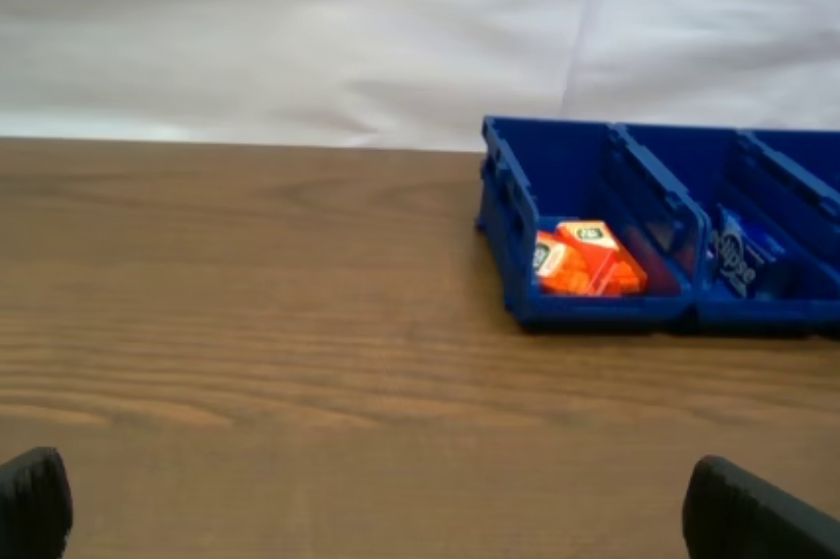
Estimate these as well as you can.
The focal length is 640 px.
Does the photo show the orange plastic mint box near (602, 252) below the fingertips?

No

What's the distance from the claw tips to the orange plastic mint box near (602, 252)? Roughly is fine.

About 33 cm

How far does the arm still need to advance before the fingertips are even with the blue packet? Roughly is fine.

About 30 cm

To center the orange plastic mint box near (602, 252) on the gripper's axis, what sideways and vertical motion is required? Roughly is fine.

Right by 13 cm, down by 10 cm

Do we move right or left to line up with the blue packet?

Right

